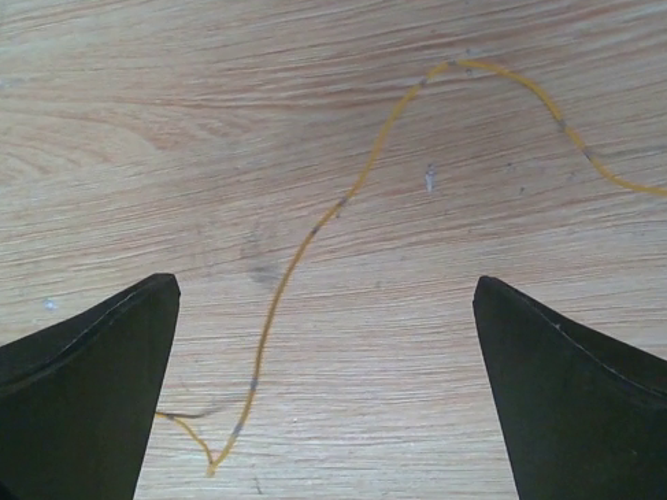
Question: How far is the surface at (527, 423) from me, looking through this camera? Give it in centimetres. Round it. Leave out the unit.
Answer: 11

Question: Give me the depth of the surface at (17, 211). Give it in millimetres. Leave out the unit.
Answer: 236

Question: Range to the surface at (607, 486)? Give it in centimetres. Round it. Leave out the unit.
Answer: 8

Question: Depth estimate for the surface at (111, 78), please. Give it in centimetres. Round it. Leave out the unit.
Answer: 22

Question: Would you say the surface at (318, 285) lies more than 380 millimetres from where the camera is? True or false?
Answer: false

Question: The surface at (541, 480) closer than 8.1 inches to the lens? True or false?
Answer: true

